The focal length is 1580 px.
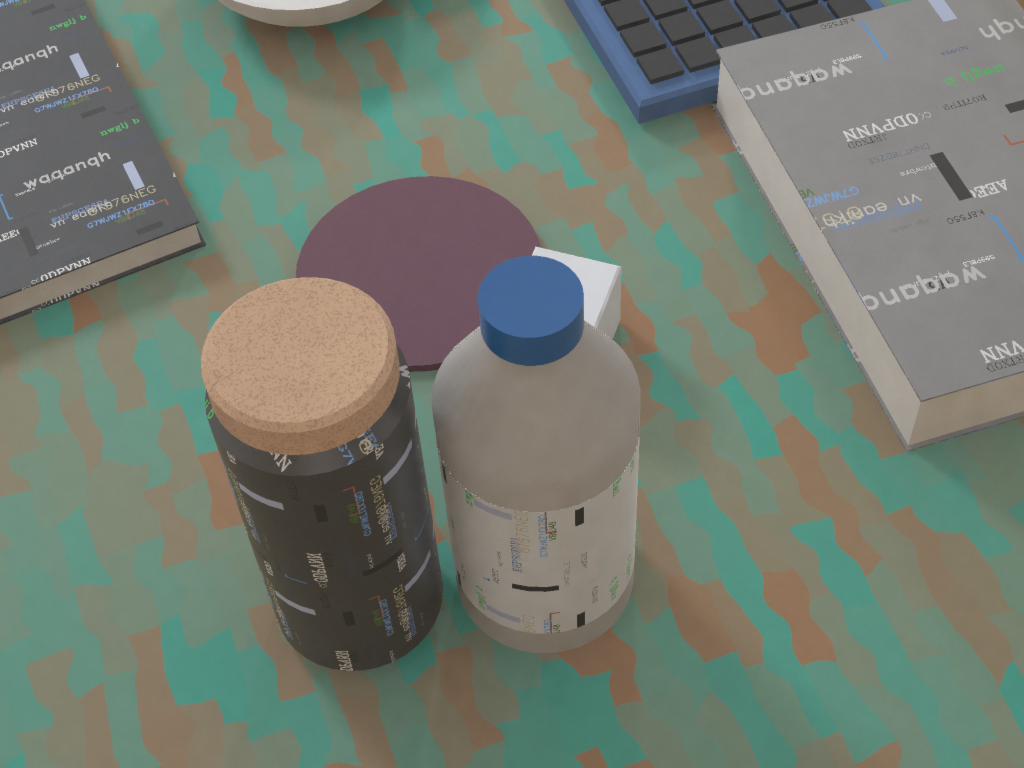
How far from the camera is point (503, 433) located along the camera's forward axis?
461 mm

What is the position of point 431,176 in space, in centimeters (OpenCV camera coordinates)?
(-3.5, -9.0, 68.7)

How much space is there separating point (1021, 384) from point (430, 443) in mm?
223

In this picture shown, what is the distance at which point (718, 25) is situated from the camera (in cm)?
71.7

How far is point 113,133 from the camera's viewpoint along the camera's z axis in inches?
27.36

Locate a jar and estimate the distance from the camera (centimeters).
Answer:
[326, 468], 44.7 centimeters

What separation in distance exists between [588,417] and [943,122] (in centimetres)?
27.3

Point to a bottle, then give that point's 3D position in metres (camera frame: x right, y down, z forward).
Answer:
[539,462], at (0.008, 0.023, 0.463)

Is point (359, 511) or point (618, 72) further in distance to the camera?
point (618, 72)

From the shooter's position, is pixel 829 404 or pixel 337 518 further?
pixel 829 404

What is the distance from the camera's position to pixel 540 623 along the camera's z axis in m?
0.536

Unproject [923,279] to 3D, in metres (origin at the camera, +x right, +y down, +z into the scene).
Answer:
(0.157, -0.040, 0.603)

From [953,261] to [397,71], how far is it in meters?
0.274

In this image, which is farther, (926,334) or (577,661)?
(926,334)

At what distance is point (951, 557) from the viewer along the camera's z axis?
1.870 feet

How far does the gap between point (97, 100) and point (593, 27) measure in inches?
8.94

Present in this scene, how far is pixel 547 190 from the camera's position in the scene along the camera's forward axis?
0.685m

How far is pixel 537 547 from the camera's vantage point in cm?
49.5

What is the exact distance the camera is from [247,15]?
0.731 metres
